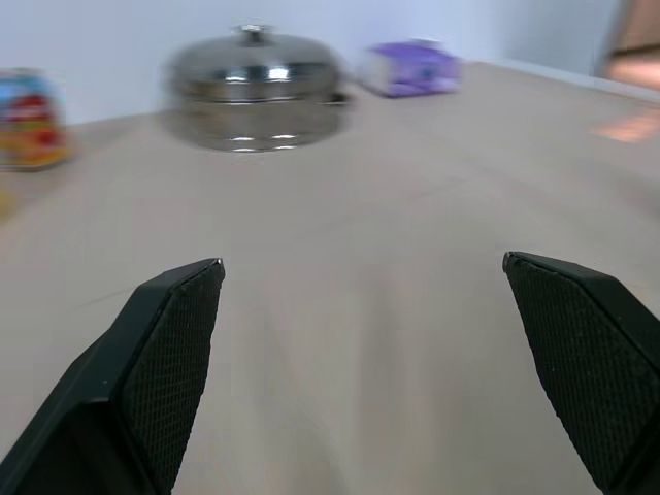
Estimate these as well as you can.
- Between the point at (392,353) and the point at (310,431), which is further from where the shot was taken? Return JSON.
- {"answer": "point at (392,353)"}
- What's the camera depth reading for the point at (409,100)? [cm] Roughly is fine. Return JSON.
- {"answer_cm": 65}
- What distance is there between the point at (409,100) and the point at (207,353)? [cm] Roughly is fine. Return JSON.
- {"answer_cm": 63}
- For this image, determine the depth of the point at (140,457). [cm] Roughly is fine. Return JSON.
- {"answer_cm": 6}
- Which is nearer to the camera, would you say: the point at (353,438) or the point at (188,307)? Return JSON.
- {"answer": "point at (188,307)"}
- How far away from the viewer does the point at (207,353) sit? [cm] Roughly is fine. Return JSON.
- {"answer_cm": 9}
